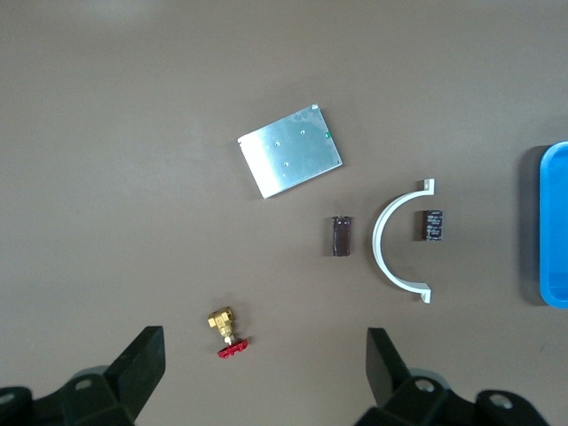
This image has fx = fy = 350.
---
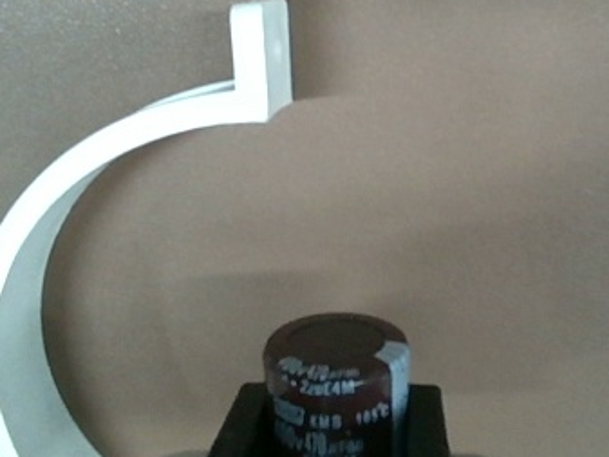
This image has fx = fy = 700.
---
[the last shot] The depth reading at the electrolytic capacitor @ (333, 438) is 13.5 centimetres.
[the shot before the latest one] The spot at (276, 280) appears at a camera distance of 57.9 centimetres.
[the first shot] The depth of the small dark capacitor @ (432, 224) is 53.6 centimetres.
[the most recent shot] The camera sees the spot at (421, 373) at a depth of 20.2 centimetres.
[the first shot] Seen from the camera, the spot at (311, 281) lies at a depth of 57.8 centimetres.
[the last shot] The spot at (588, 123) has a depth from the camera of 16.6 centimetres.
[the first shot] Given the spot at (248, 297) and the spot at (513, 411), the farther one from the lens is the spot at (248, 297).
